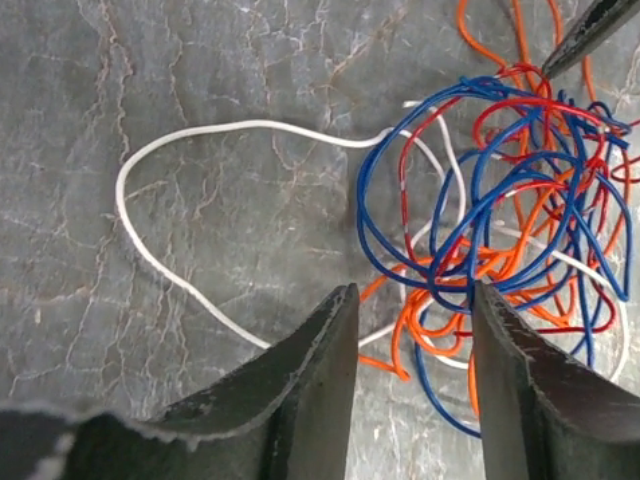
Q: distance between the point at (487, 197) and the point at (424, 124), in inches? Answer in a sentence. The vector from the point at (487, 197) to the point at (424, 124) has a length of 1.4 inches.
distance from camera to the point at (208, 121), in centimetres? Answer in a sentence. Measured from the camera, the point at (208, 121) is 17.2 centimetres away.
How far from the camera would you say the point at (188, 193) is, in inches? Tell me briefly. The point at (188, 193) is at a depth of 6.7 inches.
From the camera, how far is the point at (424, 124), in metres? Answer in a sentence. The z-distance from the camera to the point at (424, 124) is 0.192 metres.
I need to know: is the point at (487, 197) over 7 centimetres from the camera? yep
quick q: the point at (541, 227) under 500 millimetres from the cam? yep
